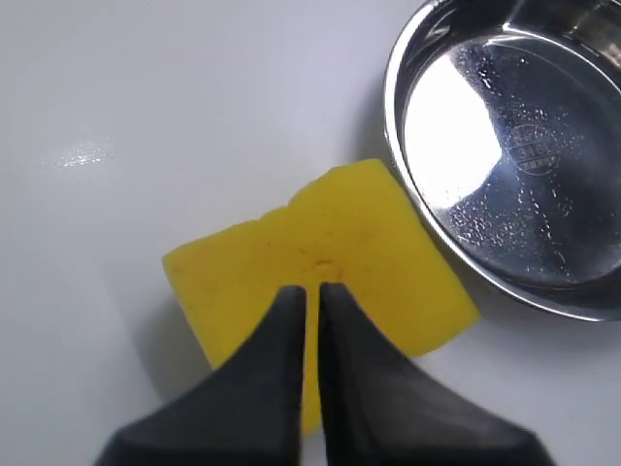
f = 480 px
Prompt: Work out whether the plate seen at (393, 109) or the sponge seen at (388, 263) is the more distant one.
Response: plate

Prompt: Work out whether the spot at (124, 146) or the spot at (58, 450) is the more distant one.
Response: spot at (124, 146)

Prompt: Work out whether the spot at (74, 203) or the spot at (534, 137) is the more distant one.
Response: spot at (534, 137)

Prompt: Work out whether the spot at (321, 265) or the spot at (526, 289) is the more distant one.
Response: spot at (526, 289)

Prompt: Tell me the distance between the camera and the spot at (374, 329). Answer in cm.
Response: 9.1

